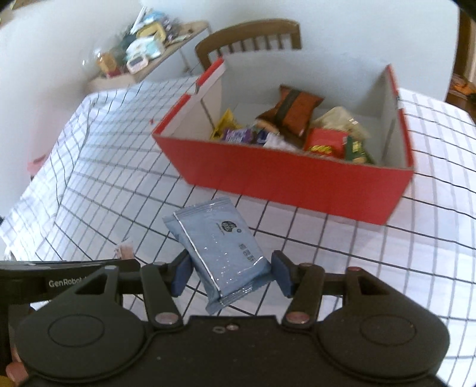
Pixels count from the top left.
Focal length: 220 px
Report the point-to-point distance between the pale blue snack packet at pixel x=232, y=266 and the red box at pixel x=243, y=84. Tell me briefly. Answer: 34.2 centimeters or so.
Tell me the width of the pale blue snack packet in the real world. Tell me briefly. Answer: It's about 4.3 centimeters across.
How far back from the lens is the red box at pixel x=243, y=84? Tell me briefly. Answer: Depth: 36.1 centimeters.
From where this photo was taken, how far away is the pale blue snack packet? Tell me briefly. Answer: About 13.3 centimeters.
